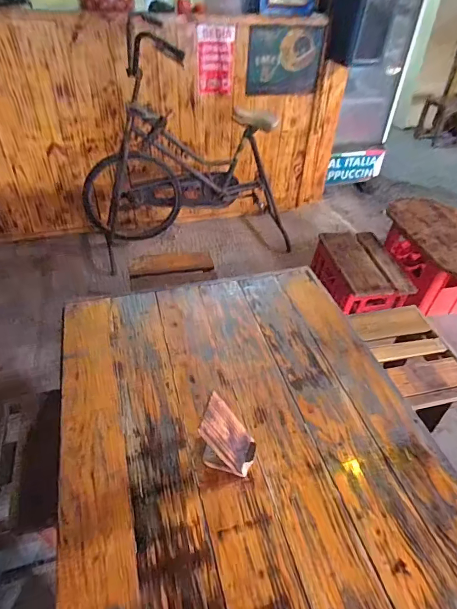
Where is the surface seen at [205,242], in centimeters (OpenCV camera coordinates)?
(-13.0, -34.3, 215.1)

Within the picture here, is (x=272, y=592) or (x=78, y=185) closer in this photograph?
(x=272, y=592)

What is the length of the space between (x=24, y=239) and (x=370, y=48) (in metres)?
2.02

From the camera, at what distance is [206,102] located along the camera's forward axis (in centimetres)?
194.3

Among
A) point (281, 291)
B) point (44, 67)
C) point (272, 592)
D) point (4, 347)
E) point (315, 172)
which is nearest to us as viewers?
point (272, 592)

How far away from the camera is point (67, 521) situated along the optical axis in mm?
625

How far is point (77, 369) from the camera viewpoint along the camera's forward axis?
846 millimetres

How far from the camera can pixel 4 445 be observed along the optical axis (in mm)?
885

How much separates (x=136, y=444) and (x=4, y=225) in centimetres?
181.7

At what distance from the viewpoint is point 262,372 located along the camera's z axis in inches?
34.10

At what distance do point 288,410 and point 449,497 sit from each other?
12.28 inches

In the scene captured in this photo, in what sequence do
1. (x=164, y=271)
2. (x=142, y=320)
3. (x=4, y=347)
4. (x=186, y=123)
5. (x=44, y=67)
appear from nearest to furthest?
1. (x=142, y=320)
2. (x=164, y=271)
3. (x=4, y=347)
4. (x=44, y=67)
5. (x=186, y=123)

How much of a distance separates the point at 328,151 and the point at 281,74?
1.829ft

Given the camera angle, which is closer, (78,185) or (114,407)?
(114,407)

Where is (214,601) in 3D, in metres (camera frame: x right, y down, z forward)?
(-0.020, 0.432, 0.563)

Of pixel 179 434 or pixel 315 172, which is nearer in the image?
pixel 179 434

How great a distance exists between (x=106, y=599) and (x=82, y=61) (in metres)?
1.98

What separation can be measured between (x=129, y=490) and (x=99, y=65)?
1.84 metres

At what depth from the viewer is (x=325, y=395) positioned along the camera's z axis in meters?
0.82

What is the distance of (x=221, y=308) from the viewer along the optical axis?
1.01 m

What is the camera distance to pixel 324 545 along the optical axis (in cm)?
61.7

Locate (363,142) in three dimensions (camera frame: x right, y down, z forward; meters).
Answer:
(0.877, -1.056, 2.520)

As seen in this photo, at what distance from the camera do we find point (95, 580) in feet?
1.88
